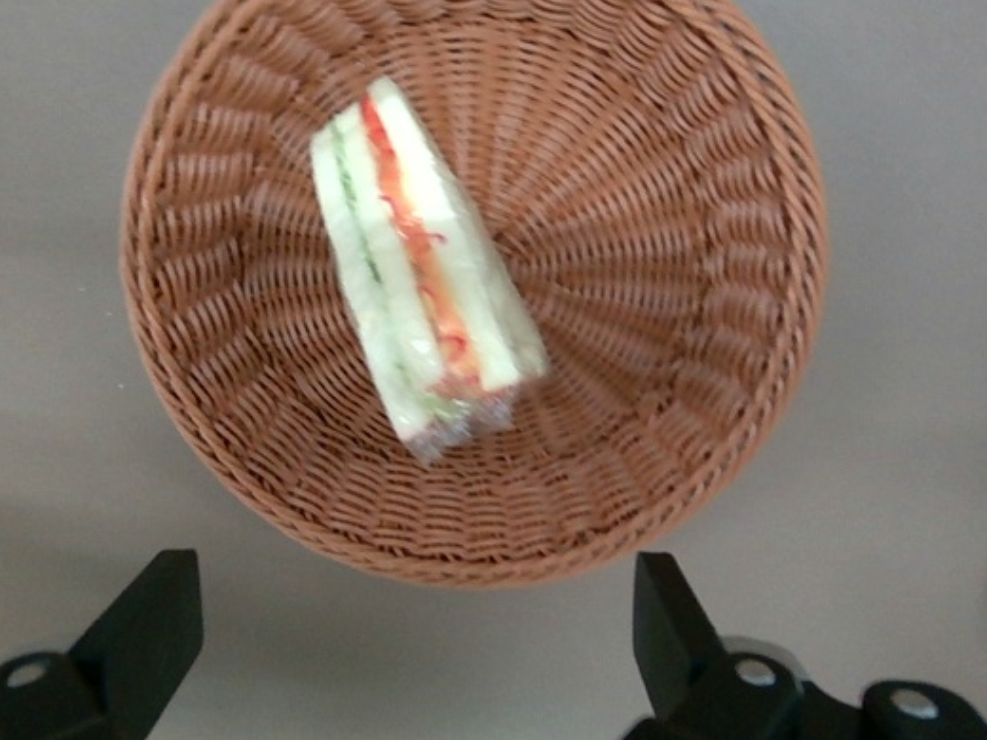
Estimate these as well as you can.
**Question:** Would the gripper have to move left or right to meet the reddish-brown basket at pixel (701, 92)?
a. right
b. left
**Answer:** a

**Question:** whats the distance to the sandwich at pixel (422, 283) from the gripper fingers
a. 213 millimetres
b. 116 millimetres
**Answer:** b

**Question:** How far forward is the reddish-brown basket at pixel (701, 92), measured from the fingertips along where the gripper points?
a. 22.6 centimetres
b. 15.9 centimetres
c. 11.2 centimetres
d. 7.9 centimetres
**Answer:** b

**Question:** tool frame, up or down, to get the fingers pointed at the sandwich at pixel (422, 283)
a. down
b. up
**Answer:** b

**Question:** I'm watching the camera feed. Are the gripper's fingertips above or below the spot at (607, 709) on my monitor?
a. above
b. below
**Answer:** a

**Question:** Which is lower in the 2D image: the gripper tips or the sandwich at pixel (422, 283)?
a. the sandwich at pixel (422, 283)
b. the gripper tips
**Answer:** b

